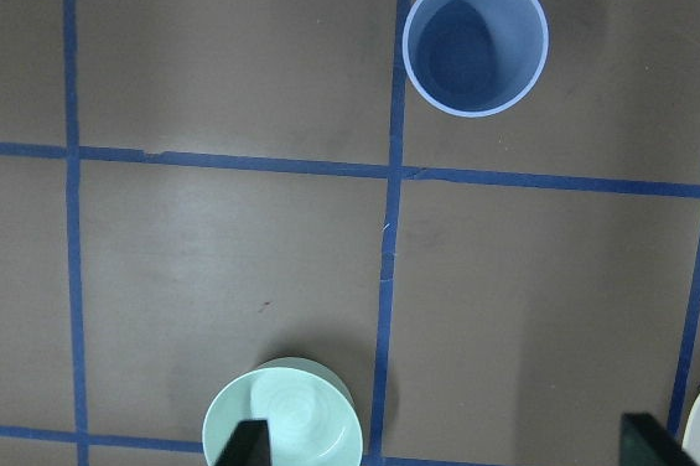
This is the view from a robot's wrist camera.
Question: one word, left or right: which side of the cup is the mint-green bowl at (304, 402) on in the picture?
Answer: Left

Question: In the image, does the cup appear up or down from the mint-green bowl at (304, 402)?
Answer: Up

